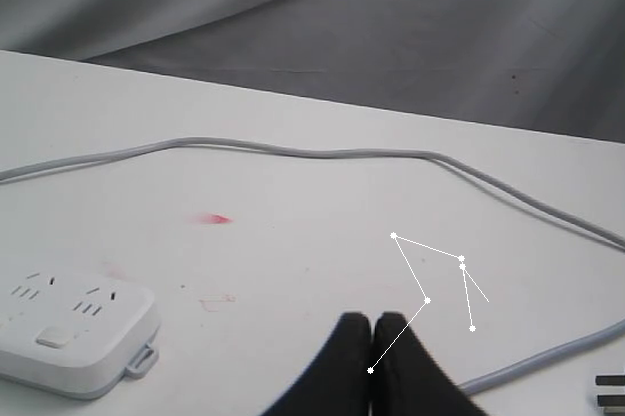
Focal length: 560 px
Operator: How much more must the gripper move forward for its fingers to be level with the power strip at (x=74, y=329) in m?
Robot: around 0.179 metres
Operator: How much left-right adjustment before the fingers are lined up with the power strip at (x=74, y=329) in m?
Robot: 0.161 metres left
